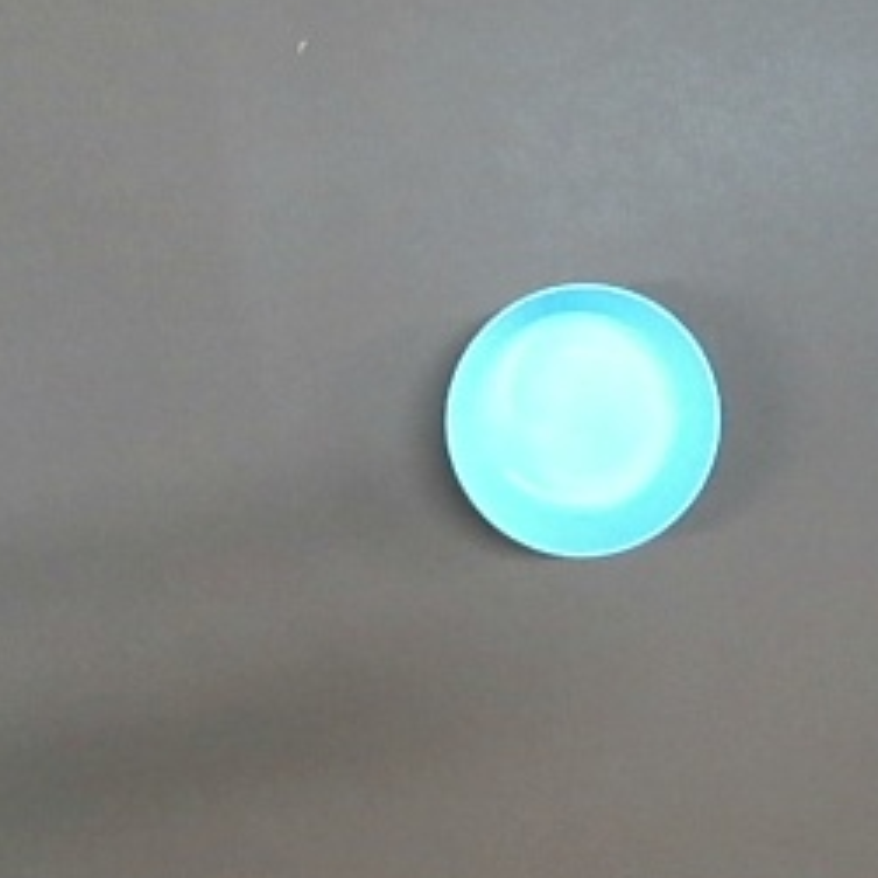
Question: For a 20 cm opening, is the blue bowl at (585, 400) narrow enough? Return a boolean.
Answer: true

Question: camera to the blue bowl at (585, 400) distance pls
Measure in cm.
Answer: Depth: 63.6 cm.

